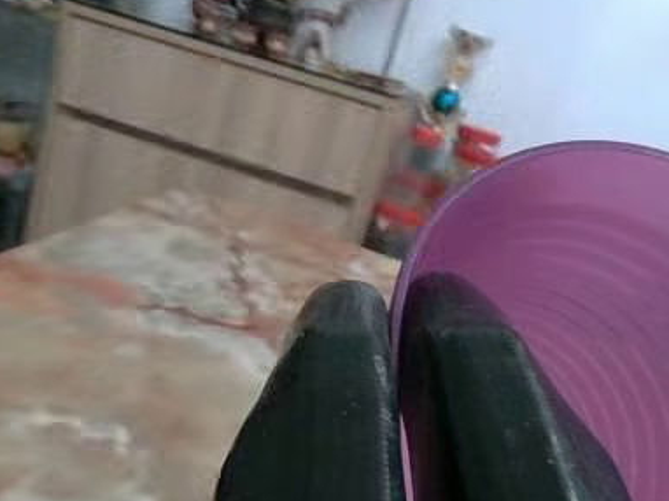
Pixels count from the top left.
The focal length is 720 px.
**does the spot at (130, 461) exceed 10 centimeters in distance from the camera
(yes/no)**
Yes

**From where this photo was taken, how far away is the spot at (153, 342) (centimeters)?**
47.1 centimeters

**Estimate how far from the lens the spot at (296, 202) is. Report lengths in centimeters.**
111.6 centimeters

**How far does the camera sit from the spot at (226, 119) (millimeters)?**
1110 millimeters

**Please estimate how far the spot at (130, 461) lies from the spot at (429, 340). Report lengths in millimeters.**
311 millimeters

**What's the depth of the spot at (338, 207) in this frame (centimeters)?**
110.4 centimeters

